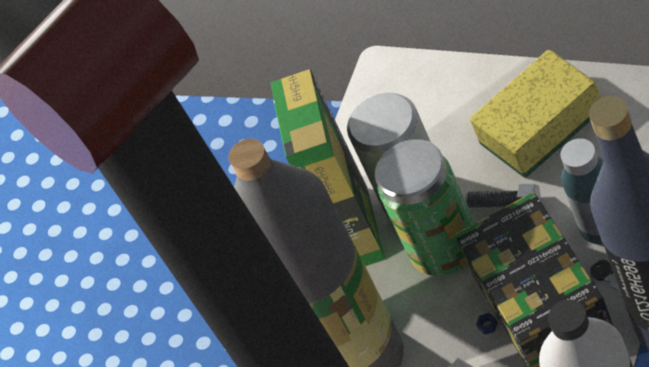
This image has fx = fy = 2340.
### The jar at (424, 205) and the spot at pixel (128, 197): which one is nearer to the camera?
The spot at pixel (128, 197)

### The spot at pixel (52, 135) and the bottle at (624, 207): which one is nearer to the camera?
The spot at pixel (52, 135)

### How far away from the viewer does the sponge at (536, 113) sit?
2.15 metres

